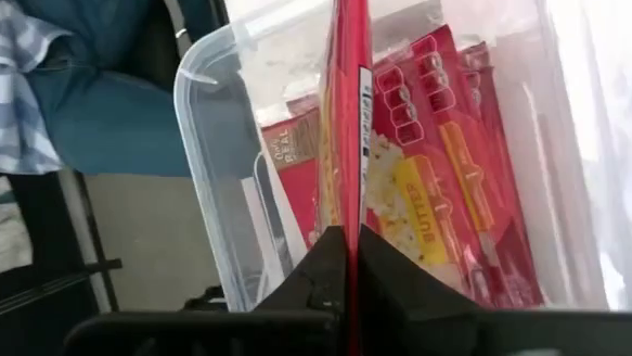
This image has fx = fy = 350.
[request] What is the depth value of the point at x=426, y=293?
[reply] roughly 64 mm
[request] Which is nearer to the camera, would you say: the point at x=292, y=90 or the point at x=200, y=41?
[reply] the point at x=200, y=41
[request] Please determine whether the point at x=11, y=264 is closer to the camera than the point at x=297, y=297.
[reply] no
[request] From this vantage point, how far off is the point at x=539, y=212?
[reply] roughly 263 mm
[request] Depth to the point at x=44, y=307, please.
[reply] roughly 1493 mm
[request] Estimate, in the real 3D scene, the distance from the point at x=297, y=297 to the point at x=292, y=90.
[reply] roughly 188 mm
